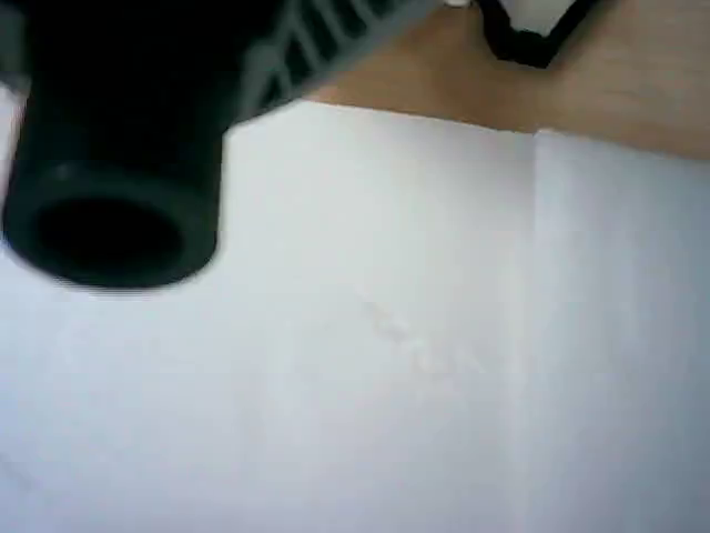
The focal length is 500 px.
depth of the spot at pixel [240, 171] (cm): 20.3
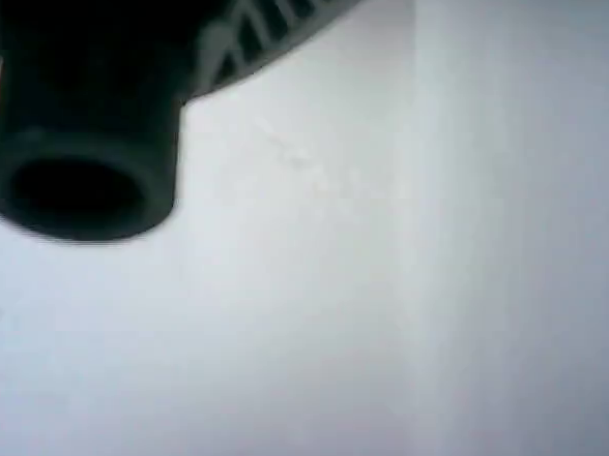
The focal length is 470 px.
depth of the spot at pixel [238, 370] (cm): 24.2
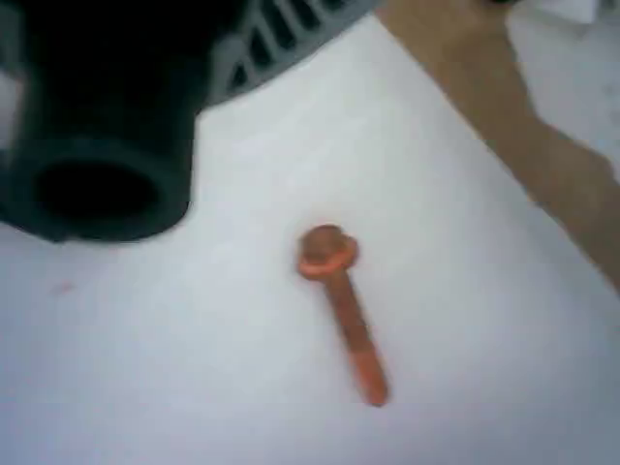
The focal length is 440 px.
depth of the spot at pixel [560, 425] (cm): 22.9
